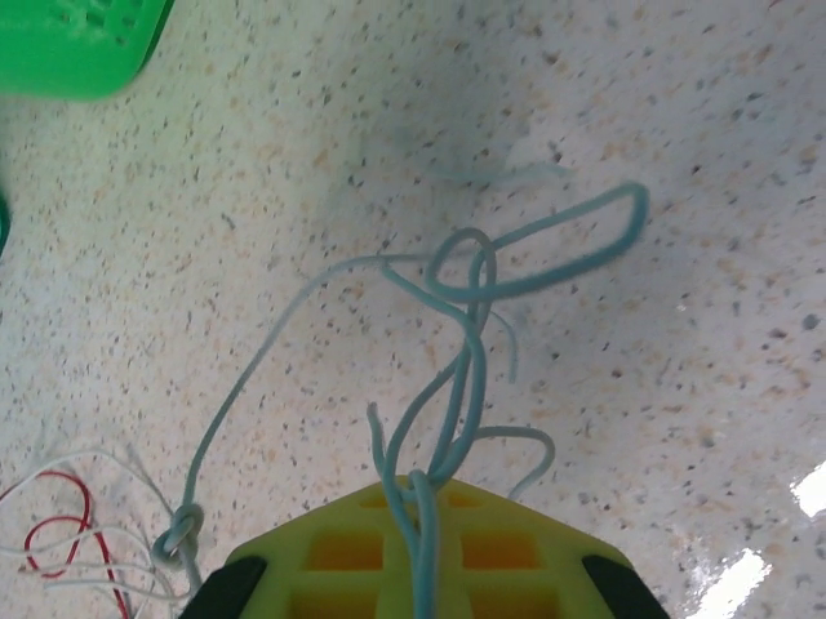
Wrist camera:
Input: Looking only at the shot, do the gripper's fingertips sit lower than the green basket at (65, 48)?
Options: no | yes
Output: yes
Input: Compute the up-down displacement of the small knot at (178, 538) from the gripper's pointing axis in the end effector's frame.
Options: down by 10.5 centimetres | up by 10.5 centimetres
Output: down by 10.5 centimetres
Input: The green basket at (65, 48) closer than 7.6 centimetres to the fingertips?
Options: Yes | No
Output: No
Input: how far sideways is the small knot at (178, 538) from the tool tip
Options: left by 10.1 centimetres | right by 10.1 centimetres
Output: left by 10.1 centimetres
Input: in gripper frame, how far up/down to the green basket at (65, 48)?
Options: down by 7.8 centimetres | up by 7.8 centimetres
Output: up by 7.8 centimetres
